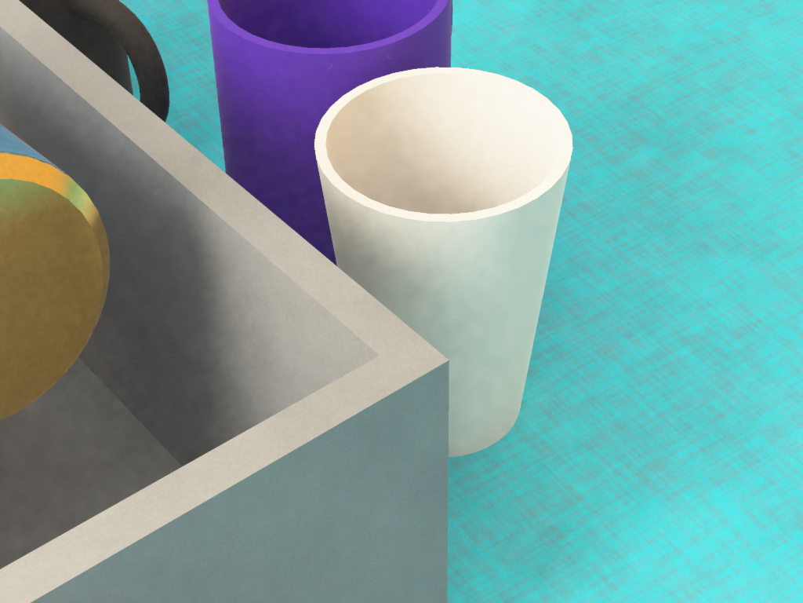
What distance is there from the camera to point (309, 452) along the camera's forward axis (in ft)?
1.067

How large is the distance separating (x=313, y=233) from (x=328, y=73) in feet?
0.194

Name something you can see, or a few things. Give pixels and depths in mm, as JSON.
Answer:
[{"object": "cup", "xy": [455, 257], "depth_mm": 418}]

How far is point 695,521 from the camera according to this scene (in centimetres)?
46.2

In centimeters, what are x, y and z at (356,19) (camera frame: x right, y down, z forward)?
(-1.5, -9.1, 52.7)

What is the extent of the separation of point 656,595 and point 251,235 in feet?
0.517

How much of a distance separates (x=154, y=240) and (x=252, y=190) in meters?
0.088

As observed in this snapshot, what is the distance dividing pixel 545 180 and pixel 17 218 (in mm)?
142

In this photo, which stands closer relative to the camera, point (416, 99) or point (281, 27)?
point (416, 99)

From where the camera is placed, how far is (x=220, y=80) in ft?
1.594

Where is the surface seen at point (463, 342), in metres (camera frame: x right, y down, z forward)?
(0.017, 0.011, 0.443)

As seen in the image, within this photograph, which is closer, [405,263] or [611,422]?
[405,263]

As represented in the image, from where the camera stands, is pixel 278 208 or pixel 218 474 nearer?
pixel 218 474

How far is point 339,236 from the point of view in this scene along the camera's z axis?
0.435m

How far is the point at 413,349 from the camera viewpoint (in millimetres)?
342

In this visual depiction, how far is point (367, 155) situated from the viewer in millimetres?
462

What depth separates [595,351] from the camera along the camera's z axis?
1.686 ft

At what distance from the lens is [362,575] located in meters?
0.362
